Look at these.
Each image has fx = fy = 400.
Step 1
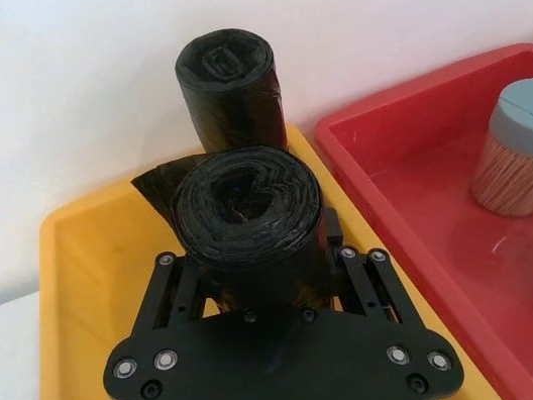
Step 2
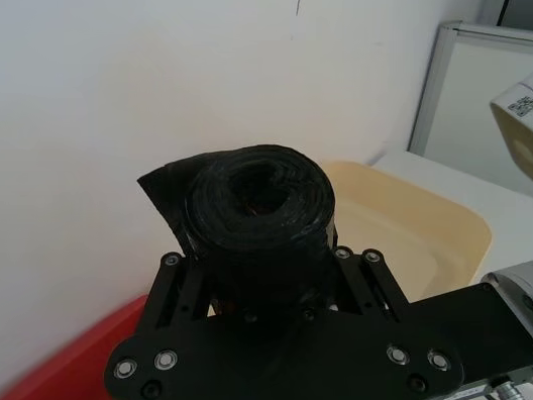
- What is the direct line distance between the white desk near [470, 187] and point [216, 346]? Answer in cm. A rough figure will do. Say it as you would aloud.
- Eighty centimetres.
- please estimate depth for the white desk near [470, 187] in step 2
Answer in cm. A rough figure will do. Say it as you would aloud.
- Seventy-nine centimetres.
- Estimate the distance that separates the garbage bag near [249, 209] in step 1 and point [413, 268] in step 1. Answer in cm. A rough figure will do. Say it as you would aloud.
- Eleven centimetres.
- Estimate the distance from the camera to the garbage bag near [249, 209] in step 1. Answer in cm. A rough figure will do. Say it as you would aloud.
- Twelve centimetres.
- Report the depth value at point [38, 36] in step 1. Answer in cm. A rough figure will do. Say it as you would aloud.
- Twenty centimetres.
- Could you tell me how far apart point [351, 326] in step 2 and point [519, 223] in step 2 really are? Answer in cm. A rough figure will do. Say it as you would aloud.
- Seventy-one centimetres.
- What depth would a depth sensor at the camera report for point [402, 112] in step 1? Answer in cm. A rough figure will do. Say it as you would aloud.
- Twenty-nine centimetres.
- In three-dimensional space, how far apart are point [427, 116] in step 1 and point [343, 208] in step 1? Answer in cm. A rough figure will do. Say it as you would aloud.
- Thirteen centimetres.
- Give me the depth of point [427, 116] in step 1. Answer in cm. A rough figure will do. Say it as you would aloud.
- Thirty-one centimetres.
